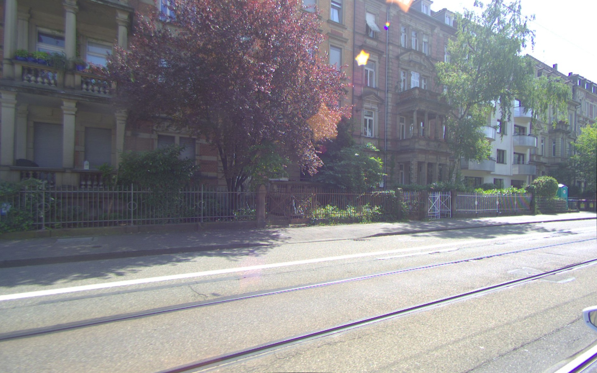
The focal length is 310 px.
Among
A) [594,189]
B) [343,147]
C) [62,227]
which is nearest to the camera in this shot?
[62,227]

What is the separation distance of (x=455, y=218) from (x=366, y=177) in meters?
5.10

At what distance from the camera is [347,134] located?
1937 centimetres

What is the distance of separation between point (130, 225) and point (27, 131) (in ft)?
24.8

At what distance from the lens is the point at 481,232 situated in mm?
11613

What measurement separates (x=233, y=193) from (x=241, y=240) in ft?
14.1

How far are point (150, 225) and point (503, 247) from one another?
10285 millimetres

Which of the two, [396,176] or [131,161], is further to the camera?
[396,176]

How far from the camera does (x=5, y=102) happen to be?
10773 mm

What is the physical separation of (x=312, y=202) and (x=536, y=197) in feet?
74.8

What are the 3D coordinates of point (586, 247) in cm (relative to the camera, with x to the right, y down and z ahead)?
(789, 157, 845)

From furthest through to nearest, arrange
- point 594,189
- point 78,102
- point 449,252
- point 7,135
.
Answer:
1. point 594,189
2. point 78,102
3. point 7,135
4. point 449,252

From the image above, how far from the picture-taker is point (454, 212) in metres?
17.9

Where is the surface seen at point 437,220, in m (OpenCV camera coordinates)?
(6.89, 1.55, 15.39)

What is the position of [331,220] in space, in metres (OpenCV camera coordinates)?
(1.30, 1.29, 13.06)

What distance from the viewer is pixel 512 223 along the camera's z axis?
15277 millimetres

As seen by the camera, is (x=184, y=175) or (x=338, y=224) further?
(x=338, y=224)

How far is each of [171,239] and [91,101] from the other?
7.79 m

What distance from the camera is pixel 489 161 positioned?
28518 mm

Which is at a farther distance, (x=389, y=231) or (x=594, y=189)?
(x=594, y=189)

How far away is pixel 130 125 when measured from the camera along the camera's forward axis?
1439 cm

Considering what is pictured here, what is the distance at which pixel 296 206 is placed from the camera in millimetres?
13554

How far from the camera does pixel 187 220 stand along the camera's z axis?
33.5 feet
